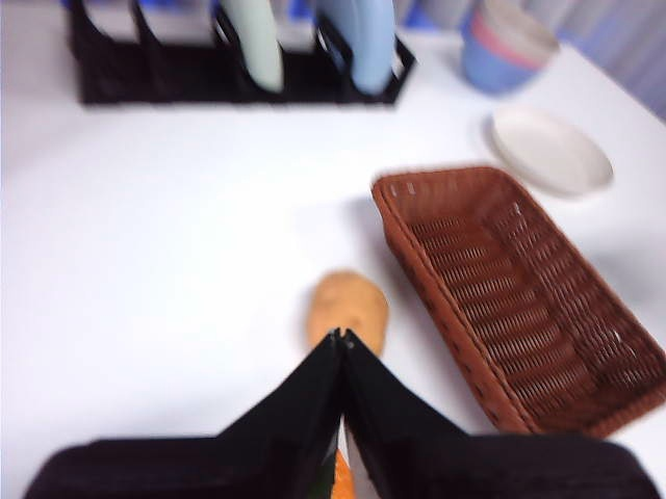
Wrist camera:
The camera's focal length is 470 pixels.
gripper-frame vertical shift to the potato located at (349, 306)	down by 91 mm
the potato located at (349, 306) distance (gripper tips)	221 mm
